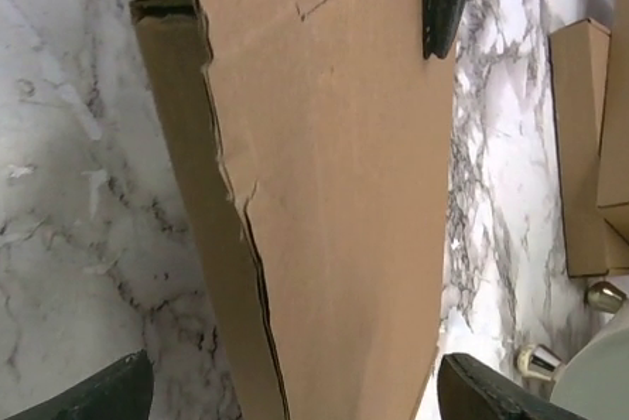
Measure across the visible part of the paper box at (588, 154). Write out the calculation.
Actual size ≈ 19.8 cm
Endpoints: (566, 27), (609, 273)
Apparent size = √((609 − 566)² + (273 − 27)²) = 250 px
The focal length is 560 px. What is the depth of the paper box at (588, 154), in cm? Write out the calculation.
Distance = focal length × actual size ÷ apparent size = 560 × 19.8 ÷ 250 = 44.4 cm
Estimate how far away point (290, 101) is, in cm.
8.4
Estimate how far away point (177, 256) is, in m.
0.231
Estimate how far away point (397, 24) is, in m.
0.132
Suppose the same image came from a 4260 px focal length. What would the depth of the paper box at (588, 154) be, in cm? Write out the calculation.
Distance = focal length × actual size ÷ apparent size = 4260 × 19.8 ÷ 250 = 337.4 cm
